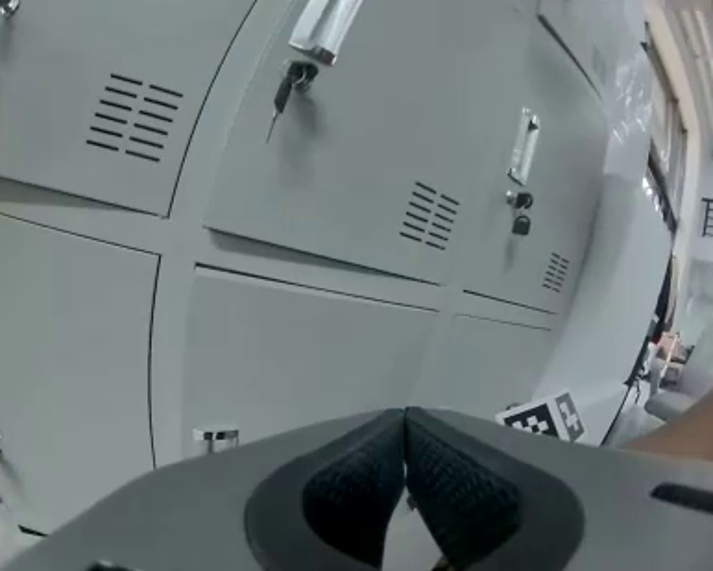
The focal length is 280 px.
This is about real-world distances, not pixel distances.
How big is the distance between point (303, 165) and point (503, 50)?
0.31m

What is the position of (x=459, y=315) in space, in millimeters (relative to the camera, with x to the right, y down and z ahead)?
(132, 39, 342)

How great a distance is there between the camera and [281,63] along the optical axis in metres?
0.20

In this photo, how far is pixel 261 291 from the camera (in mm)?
232

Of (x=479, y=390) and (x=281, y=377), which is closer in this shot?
(x=281, y=377)

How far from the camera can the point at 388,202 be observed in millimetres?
266

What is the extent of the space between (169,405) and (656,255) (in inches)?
41.45

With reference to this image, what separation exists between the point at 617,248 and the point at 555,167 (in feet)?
0.79

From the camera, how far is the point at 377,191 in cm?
25.8

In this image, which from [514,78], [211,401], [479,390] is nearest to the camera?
[211,401]

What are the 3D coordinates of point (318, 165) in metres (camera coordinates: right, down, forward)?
(-0.035, -0.104, 0.232)

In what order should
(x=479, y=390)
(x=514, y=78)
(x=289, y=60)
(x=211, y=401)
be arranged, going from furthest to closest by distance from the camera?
(x=479, y=390), (x=514, y=78), (x=211, y=401), (x=289, y=60)

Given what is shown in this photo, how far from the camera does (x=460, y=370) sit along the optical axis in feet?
1.22

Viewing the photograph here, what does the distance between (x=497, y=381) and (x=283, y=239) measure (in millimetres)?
399

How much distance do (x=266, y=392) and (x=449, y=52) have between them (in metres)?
0.41

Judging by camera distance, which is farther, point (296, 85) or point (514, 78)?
point (514, 78)

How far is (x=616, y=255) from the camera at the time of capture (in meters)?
0.40

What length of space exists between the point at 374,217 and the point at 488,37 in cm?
28.2

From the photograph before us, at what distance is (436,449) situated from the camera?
3.28 inches

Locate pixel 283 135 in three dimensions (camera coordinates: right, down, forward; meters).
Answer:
(-0.063, -0.123, 0.215)

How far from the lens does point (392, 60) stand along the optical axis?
226mm

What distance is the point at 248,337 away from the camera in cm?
23.8

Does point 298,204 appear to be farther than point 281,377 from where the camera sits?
No
